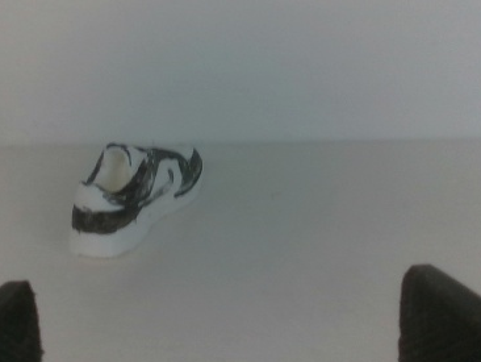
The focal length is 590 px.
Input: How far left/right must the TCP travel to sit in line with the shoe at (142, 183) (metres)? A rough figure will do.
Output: Left: 0.05 metres.
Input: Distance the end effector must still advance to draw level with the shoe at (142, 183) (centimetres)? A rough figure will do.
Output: 35 centimetres.
